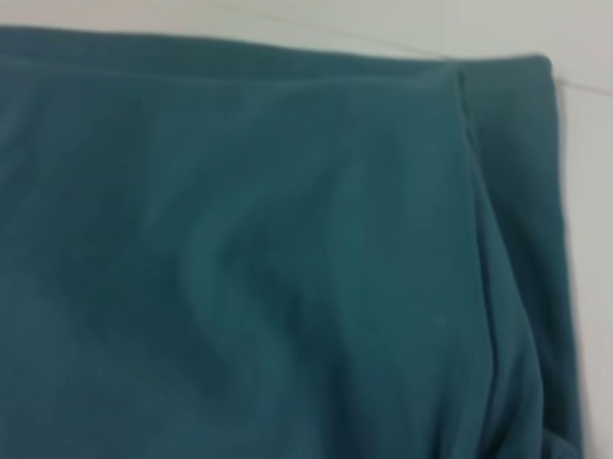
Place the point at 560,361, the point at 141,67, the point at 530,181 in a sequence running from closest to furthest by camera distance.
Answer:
1. the point at 560,361
2. the point at 530,181
3. the point at 141,67

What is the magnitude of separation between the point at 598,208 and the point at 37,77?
284mm

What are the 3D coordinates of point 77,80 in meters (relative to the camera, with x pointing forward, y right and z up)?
(0.310, -0.125, 0.080)

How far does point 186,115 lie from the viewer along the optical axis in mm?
294

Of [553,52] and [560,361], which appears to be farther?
[553,52]

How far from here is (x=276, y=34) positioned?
0.324 metres

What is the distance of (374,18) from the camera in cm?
32.9

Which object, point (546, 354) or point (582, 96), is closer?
point (546, 354)

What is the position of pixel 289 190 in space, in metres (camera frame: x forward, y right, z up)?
(0.268, -0.011, 0.019)

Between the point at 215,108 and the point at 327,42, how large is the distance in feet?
0.243

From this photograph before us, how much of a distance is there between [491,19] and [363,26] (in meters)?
0.071

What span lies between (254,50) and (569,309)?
0.205 m

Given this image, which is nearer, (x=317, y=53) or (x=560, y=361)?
(x=560, y=361)

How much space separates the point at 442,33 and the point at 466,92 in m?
0.046

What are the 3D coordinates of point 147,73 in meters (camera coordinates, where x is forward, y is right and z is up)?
(0.311, -0.088, 0.084)

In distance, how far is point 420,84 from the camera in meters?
0.295

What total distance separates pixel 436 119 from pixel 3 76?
0.746ft

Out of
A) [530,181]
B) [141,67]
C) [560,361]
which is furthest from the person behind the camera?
[141,67]

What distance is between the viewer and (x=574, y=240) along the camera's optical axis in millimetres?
243

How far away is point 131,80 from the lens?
30.9cm

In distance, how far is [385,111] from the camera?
0.940ft

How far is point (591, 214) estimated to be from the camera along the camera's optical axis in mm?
249

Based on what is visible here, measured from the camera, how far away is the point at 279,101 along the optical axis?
0.294 metres
